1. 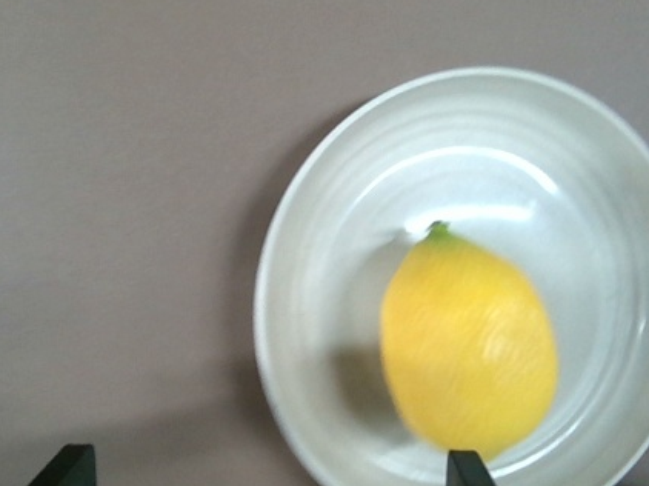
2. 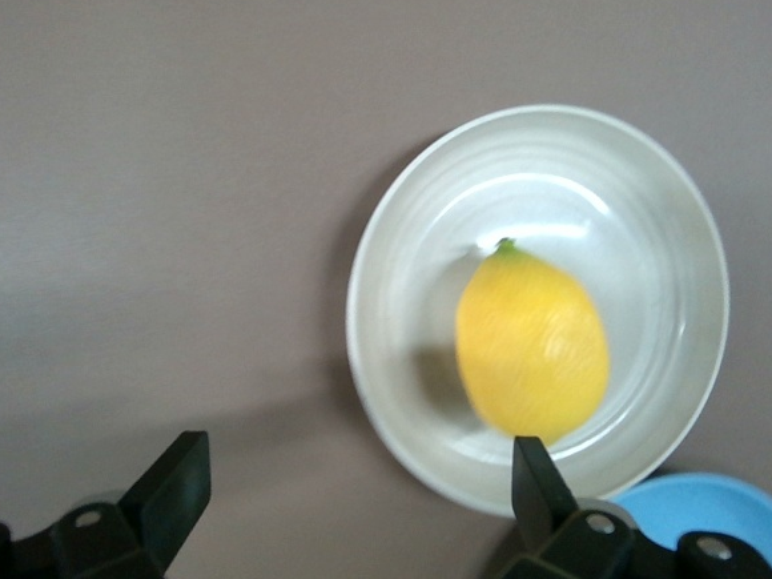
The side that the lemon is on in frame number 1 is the right.
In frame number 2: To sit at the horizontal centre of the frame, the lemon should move left.
